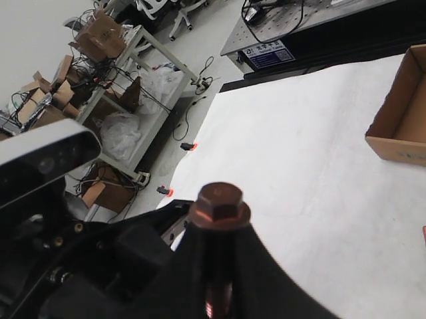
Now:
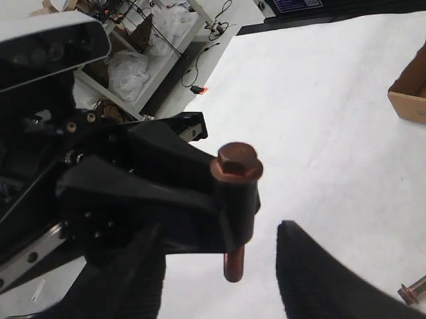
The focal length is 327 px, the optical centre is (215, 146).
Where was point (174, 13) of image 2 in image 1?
[160, 74]
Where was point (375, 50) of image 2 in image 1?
[348, 96]
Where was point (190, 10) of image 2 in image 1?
[175, 69]
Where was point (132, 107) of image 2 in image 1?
[127, 166]
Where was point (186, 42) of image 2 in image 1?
[174, 99]
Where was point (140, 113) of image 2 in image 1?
[135, 170]
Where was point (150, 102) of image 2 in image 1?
[145, 158]
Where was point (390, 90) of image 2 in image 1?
[367, 135]
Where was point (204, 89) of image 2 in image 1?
[194, 145]
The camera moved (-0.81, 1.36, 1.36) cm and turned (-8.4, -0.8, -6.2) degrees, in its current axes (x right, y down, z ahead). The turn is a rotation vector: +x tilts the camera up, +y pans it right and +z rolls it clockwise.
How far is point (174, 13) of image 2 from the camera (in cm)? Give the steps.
Same point in image 1: (160, 74)
Lens distortion: small
Without the rotation = (160, 74) rotated by (8.4, 0.8, 6.2) degrees = (173, 16)
Parallax in y = 16 - 13 = 3 px, too small to triangulate
Depth by eye ≈ 274.1 cm
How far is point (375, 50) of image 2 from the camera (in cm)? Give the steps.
Same point in image 1: (348, 96)
Lens distortion: small
Without the rotation = (348, 96) rotated by (8.4, 0.8, 6.2) degrees = (365, 61)
Parallax in y = 61 - 50 = 11 px
Pixels from centre = 61 - 146 = -85 px
Depth = (focal length × move down - pixels from centre × move ahead) / parallax = (327 × 1.36 - (-85) × 1.36) / 11 = (444.72 - (-115.6)) / 11 = 560.32 / 11 = 50.9 cm
